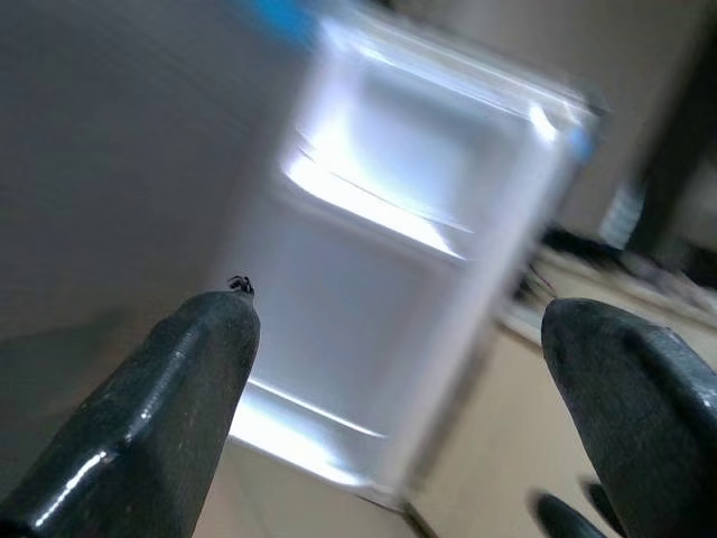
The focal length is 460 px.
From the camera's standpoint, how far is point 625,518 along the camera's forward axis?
74mm

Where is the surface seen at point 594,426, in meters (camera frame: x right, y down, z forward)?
(0.041, 0.028, 0.082)

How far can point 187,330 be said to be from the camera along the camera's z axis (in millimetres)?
73

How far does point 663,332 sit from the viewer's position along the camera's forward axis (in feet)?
0.240

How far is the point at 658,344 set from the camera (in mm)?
70

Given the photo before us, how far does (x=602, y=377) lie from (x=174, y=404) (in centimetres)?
6.9

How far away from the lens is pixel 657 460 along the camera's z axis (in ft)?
0.218

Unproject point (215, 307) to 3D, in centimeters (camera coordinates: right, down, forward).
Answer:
(-2.7, 0.7, 8.2)

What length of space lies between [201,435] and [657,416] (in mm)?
69

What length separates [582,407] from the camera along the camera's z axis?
3.38 inches

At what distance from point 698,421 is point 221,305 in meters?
0.075

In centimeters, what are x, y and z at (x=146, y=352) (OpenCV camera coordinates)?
(-3.3, 1.2, 6.9)

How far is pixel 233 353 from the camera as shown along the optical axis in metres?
0.087

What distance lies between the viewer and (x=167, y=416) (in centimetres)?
6.1

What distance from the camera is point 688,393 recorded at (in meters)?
0.061

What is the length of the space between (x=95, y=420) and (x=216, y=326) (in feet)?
0.079
